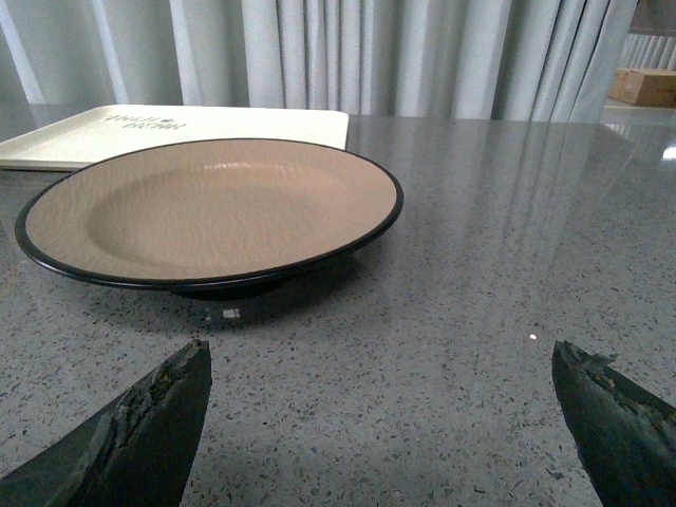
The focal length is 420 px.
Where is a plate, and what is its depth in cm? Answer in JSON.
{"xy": [212, 206], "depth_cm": 30.7}
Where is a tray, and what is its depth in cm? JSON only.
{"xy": [174, 131], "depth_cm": 57.3}
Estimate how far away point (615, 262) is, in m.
0.293
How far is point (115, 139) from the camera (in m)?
0.538
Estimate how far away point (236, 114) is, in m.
0.652
